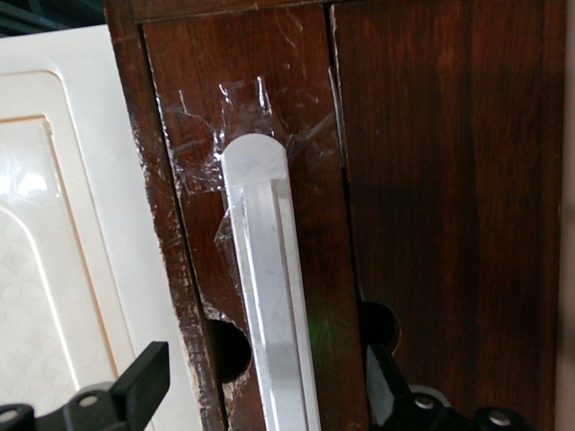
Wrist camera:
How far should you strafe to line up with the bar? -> right by 0.4 centimetres
